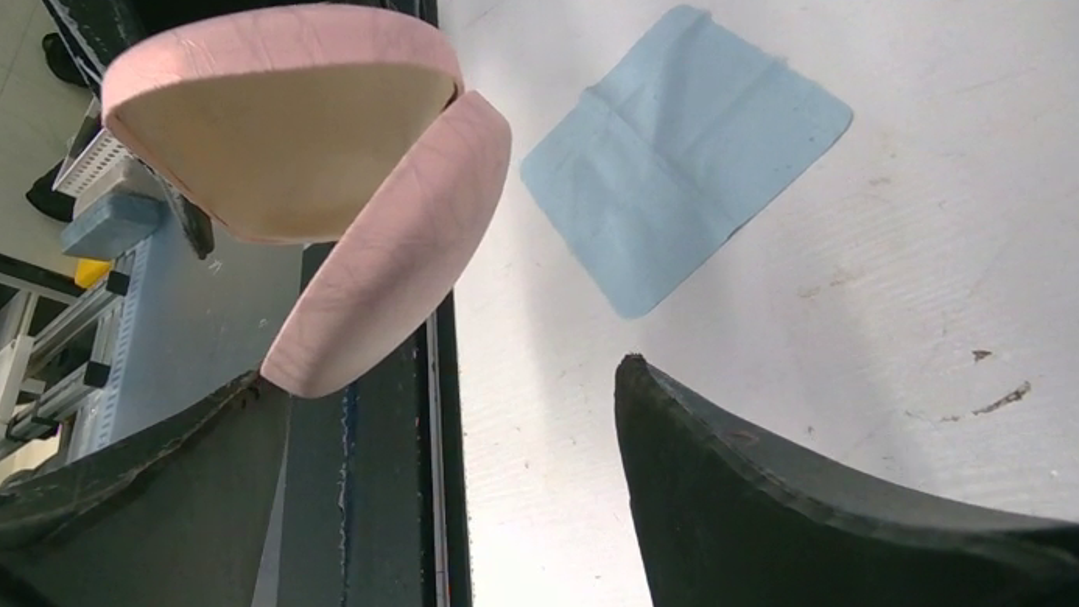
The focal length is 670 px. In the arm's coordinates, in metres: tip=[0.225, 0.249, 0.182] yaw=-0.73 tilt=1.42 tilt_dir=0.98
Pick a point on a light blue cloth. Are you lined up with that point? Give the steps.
Light blue cloth: pixel (702, 125)
Spot straight below the gripper: (745, 493)
Gap right in the image ≈ 0.015 m (measured parallel to the ground, though from here the point appears left of the landing spot)
Gap up in the image ≈ 0.178 m
Image right, in the arm's axes = (cos(yaw), sin(yaw)) = (cos(-0.73), sin(-0.73)) = (0.745, -0.667)
Image up, in the arm's axes = (-sin(yaw), cos(yaw)) = (0.667, 0.745)
Move = gap right × image right + gap up × image up = 0.015 × (0.745, -0.667) + 0.178 × (0.667, 0.745) = (0.130, 0.123) m
Goal = tip + move = (0.225, 0.249) + (0.130, 0.123) = (0.355, 0.372) m
Distance to move = √(0.130² + 0.123²) = 0.179 m
Lined up (within 0.02 m)? 0.179 ≥ 0.02, so no
